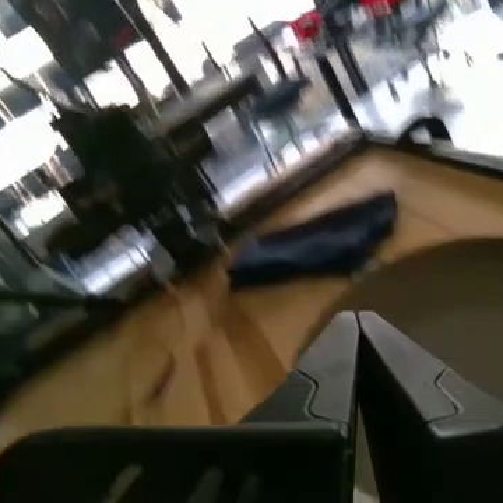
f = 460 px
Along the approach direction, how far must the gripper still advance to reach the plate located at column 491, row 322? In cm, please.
Around 23.1 cm forward.
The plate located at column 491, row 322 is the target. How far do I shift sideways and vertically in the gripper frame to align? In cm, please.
To center the plate located at column 491, row 322 on the tool axis, the gripper moves 13.3 cm to the right and 12.6 cm down.
